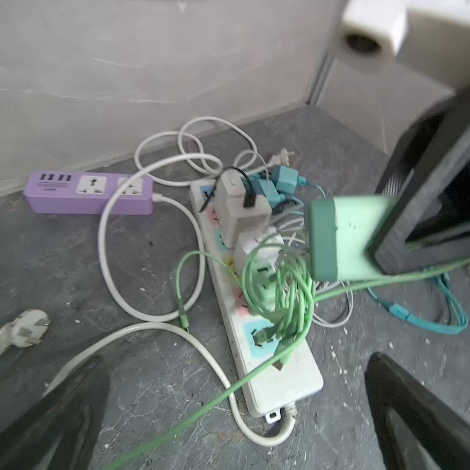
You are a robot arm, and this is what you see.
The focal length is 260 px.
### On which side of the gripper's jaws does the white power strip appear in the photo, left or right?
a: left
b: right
b: right

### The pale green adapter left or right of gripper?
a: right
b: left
a: right

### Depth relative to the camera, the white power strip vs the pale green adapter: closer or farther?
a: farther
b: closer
a: farther

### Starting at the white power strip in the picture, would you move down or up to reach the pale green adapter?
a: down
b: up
b: up

